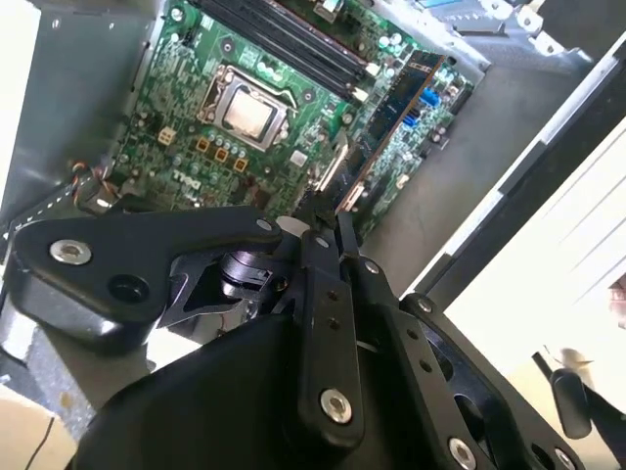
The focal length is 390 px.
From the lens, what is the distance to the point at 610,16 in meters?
0.19

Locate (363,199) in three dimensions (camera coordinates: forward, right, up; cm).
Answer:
(36.8, 4.9, 3.3)

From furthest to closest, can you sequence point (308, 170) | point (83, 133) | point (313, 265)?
point (308, 170), point (83, 133), point (313, 265)

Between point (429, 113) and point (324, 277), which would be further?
point (429, 113)

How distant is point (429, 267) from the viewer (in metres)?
0.23

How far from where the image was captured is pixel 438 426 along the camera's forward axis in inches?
2.58

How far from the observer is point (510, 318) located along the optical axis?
477mm

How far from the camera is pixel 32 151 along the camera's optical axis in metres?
0.23

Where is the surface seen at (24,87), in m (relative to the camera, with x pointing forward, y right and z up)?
(0.190, -0.143, 0.073)

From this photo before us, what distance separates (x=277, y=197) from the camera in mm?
375

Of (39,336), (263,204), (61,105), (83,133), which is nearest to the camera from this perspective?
(39,336)

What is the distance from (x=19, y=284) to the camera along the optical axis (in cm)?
6.3

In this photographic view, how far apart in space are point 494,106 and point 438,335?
0.25 meters

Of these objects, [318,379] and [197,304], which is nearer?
[318,379]

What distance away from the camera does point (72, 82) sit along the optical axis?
0.758ft

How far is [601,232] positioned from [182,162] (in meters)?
0.46

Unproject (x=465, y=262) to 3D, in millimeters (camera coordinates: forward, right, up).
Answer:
(228, 91, -17)

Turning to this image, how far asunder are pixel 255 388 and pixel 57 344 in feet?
0.11

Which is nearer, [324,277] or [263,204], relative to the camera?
[324,277]

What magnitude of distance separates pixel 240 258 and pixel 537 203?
178 millimetres

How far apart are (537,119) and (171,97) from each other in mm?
280

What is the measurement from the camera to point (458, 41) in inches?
12.55

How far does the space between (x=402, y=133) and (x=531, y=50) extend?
0.440 ft
